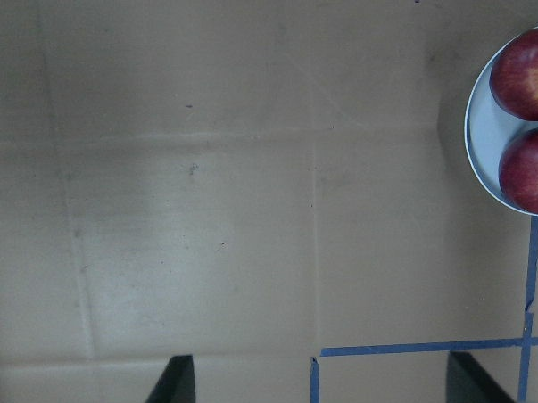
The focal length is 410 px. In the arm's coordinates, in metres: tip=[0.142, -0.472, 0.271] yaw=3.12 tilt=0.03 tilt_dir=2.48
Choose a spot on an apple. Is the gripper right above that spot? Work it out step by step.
Apple: pixel (530, 76)
Spot straight below the gripper: (295, 240)
Offset right in the image ≈ 0.191 m
Offset up in the image ≈ 0.144 m
Image right, in the arm's axes = (cos(yaw), sin(yaw)) = (cos(3.12), sin(3.12)) = (-1.000, 0.022)
Image up, in the arm's axes = (-sin(yaw), cos(yaw)) = (-0.022, -1.000)
Move = offset right × image right + offset up × image up = 0.191 × (-1.000, 0.022) + 0.144 × (-0.022, -1.000) = (-0.194, -0.140) m
New position = tip + move = (0.142, -0.472) + (-0.194, -0.140) = (-0.052, -0.612) m
Distance to move = √((-0.194)² + (-0.140)²) = 0.239 m
Lined up (within 0.02 m)? 0.239 ≥ 0.02, so no
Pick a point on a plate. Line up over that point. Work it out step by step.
Plate: pixel (491, 128)
Spot straight below the gripper: (295, 240)
Offset right in the image ≈ 0.193 m
Offset up in the image ≈ 0.108 m
Image right, in the arm's axes = (cos(yaw), sin(yaw)) = (cos(3.12), sin(3.12)) = (-1.000, 0.022)
Image up, in the arm's axes = (-sin(yaw), cos(yaw)) = (-0.022, -1.000)
Move = offset right × image right + offset up × image up = 0.193 × (-1.000, 0.022) + 0.108 × (-0.022, -1.000) = (-0.195, -0.104) m
New position = tip + move = (0.142, -0.472) + (-0.195, -0.104) = (-0.053, -0.576) m
Distance to move = √((-0.195)² + (-0.104)²) = 0.221 m
Lined up before moving (within 0.02 m)? 0.221 ≥ 0.02, so no
